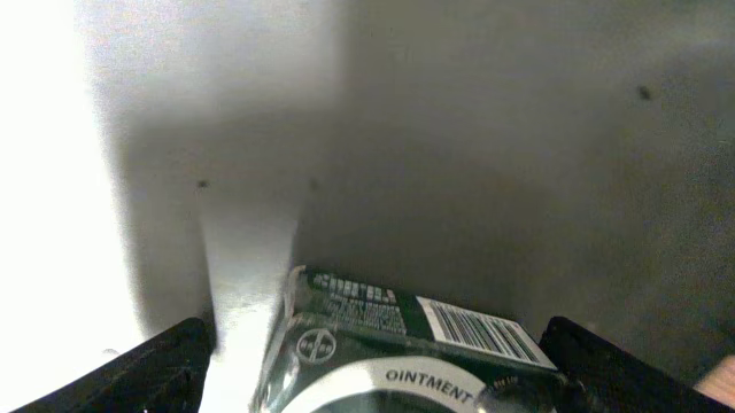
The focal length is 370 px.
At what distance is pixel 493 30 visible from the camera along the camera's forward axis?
8.1cm

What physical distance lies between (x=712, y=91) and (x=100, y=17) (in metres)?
0.136

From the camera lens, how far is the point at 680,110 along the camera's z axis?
0.088m

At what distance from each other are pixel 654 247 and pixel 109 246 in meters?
0.135

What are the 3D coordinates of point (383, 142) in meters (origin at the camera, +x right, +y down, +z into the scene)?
(0.003, -0.015, 0.086)

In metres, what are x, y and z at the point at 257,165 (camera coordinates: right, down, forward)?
(-0.026, -0.009, 0.085)

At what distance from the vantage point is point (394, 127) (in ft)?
0.280

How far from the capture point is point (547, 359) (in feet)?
0.277

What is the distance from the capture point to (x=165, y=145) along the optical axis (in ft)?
0.270

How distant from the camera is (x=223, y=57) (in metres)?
0.079

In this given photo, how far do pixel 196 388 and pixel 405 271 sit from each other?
60 mm

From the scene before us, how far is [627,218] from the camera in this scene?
0.094 metres

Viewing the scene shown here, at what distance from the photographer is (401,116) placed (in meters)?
0.085

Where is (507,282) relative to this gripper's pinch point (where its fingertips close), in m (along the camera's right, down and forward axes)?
(0.036, -0.014, 0.001)

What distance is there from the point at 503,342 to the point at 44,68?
0.378 feet

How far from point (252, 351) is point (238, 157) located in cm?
5.0

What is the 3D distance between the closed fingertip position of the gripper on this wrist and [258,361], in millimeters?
29

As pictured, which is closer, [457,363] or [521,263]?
[457,363]

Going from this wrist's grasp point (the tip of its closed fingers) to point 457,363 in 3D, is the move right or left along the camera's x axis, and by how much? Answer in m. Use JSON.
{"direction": "right", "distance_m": 0.019}

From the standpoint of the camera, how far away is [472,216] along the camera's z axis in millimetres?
92

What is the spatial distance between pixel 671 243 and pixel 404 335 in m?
0.076

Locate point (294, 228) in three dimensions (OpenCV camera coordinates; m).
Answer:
(-0.018, 0.005, 0.089)
